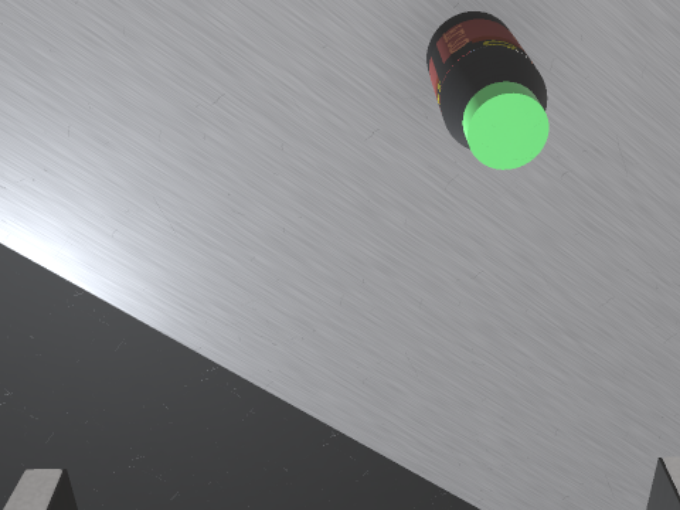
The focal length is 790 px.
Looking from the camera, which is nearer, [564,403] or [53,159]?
[53,159]

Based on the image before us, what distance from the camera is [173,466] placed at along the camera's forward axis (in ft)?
5.865

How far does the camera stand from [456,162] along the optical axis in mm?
402

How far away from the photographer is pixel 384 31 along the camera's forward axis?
36.9 cm

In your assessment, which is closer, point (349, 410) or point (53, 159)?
point (53, 159)

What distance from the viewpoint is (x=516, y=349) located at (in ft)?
1.516

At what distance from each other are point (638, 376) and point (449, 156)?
18.8cm

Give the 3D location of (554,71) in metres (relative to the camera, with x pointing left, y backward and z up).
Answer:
(-0.103, -0.378, 0.088)

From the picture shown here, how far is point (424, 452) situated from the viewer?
19.82 inches

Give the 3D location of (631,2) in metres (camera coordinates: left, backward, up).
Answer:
(-0.133, -0.362, 0.116)

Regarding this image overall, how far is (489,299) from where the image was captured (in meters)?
0.444

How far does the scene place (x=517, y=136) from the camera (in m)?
0.292

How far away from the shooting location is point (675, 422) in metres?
0.491

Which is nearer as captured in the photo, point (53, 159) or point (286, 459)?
point (53, 159)

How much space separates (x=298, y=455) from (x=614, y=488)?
1314 millimetres

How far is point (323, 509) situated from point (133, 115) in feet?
5.289

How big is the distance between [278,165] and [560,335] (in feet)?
0.626
